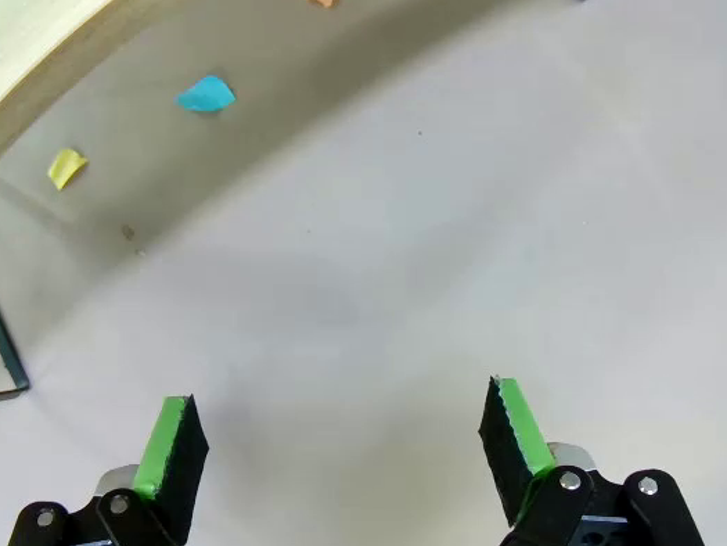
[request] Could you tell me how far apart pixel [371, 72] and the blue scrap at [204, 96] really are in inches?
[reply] about 3.6 inches
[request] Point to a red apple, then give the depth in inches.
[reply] not in frame
